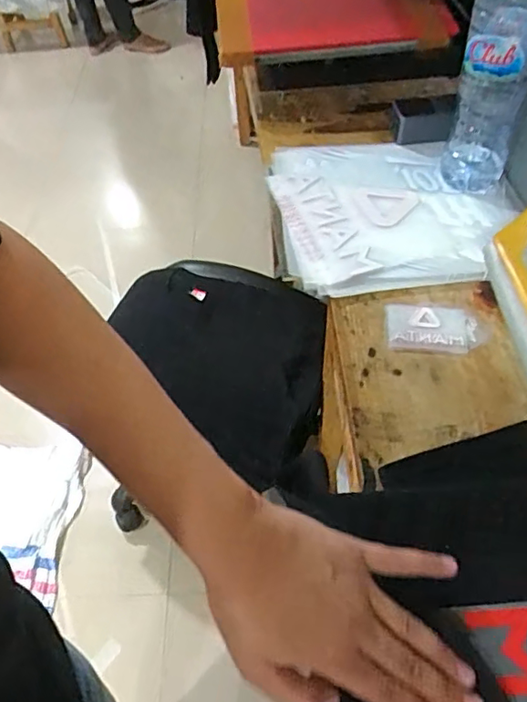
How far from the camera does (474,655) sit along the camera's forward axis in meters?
0.342

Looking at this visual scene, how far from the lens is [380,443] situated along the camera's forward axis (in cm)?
57.5

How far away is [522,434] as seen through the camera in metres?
0.560

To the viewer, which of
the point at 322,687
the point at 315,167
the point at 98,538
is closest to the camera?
the point at 322,687

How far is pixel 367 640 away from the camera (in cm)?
31.9

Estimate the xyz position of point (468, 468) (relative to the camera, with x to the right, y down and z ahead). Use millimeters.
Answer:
(199, 113, 550)

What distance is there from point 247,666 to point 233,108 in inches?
88.78

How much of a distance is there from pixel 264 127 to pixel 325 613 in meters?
0.788

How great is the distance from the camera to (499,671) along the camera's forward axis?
0.337 meters

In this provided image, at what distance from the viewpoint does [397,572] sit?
34.8cm

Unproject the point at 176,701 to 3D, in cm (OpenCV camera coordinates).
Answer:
(-17.2, 69.2, 112.6)

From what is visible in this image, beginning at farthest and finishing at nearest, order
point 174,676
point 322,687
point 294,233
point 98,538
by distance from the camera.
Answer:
point 98,538 → point 174,676 → point 294,233 → point 322,687

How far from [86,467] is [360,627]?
1221 mm

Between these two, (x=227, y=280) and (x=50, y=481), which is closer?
(x=227, y=280)

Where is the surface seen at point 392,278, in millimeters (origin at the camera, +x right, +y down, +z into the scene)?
(161, -91, 700)

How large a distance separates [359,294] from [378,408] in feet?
0.516

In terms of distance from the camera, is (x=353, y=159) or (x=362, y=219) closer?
(x=362, y=219)

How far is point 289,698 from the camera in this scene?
1.004ft

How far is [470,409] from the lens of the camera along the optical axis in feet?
1.943

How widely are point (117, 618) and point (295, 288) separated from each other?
81.0 centimetres

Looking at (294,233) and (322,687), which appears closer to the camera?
(322,687)

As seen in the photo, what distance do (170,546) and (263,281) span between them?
662 millimetres

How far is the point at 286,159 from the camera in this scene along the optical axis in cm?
87.4
